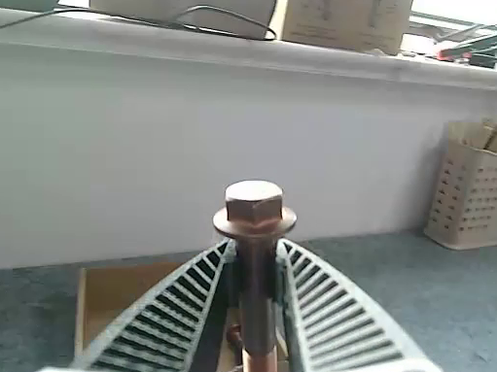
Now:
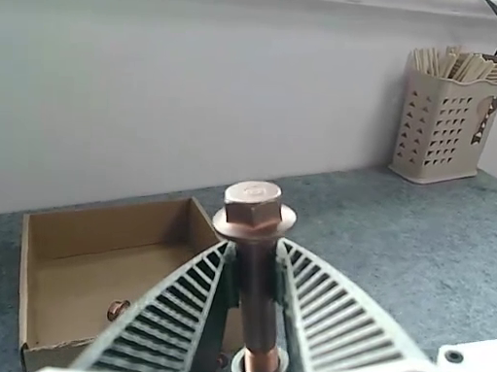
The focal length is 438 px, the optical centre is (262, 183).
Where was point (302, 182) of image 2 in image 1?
[338, 244]
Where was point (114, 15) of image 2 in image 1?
[173, 90]
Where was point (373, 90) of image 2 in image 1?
[409, 157]
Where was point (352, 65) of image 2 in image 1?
[388, 134]
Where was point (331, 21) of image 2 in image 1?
[368, 95]
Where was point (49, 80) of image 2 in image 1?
[113, 144]
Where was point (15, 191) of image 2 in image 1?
[73, 242]
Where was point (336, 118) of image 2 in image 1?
[371, 182]
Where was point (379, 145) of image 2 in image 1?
[414, 209]
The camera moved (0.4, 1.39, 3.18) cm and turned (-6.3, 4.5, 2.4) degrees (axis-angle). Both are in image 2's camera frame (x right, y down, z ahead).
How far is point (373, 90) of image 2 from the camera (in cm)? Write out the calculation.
Match in image 1: (409, 157)
Lens distortion: small
Without the rotation = (409, 157) rotated by (6.3, -4.5, -2.4) degrees = (371, 104)
Shift in y = 104 − 90 = 14 px
Pixels from centre = 104 − 183 = -79 px
Depth = (focal length × move down − pixels from centre × move ahead) / shift = (438 × 1.39 − (-79) × 3.18) / 14 = (608.82 − (-251.22)) / 14 = 860.04 / 14 = 61.4 cm
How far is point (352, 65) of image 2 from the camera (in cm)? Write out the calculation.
Match in image 1: (388, 134)
Lens distortion: small
Without the rotation = (388, 134) rotated by (6.3, -4.5, -2.4) degrees = (350, 81)
Shift in y = 81 − 65 = 16 px
Pixels from centre = 81 − 183 = -102 px
Depth = (focal length × move down − pixels from centre × move ahead) / shift = (438 × 1.39 − (-102) × 3.18) / 16 = (608.82 − (-324.36)) / 16 = 933.18 / 16 = 58.3 cm
